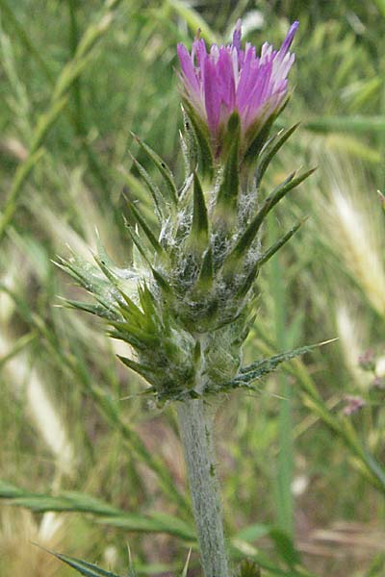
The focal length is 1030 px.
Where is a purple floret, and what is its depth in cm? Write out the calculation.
Location: (236, 80)
Opposite edges: (184, 88), (289, 69)
Size in the image = √((289 − 184)² + (88 − 69)²) = 107 px
Actual size ≈ 1.2 cm
Depth = focal length × actual size / size in the image = 1030 × 1.2 / 107 = 11.6 cm
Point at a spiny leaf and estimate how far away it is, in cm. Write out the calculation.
Location: (267, 366)
Opposite edges: (219, 388), (335, 338)
Size in the image = √((335 − 219)² + (388 − 338)²) = 126 px
Actual size ≈ 1.4 cm
Depth = focal length × actual size / size in the image = 1030 × 1.4 / 126 = 11.4 cm
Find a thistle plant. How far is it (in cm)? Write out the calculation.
Location: (203, 256)
Opposite edges: (203, 571), (238, 25)
Size in the image = √((238 − 203)² + (571 − 25)²) = 547 px
Actual size ≈ 6.2 cm
Depth = focal length × actual size / size in the image = 1030 × 6.2 / 547 = 11.7 cm
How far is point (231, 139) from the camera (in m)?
0.114
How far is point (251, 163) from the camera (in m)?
0.119
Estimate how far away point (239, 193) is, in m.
0.119
